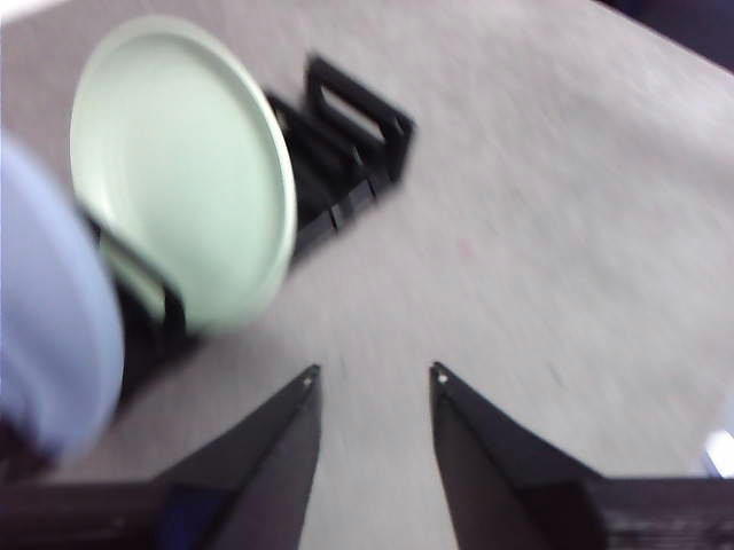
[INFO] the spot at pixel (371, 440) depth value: 36.5 cm
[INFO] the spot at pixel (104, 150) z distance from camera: 35.7 cm
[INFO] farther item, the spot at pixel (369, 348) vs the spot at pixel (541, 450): the spot at pixel (369, 348)
